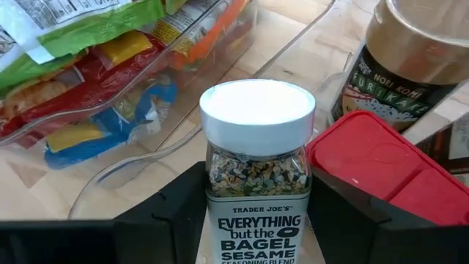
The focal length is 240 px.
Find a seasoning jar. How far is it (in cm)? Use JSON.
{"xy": [258, 111], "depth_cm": 8.4}
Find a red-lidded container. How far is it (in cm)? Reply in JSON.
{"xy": [360, 150], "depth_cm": 10.9}
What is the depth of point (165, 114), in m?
0.207
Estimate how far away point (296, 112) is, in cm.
8.1
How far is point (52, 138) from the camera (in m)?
0.141
